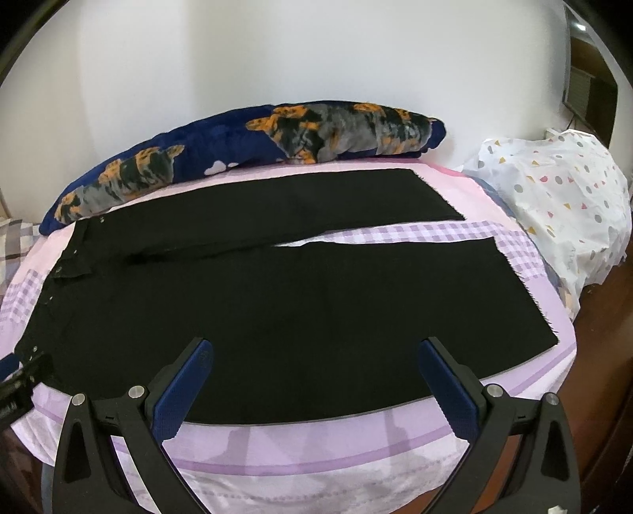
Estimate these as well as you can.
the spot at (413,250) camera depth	295 mm
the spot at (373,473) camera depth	129 mm
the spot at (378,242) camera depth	309 mm
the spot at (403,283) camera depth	258 mm
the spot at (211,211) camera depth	359 mm
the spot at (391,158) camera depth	533 mm
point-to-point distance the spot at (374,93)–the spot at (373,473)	714 mm
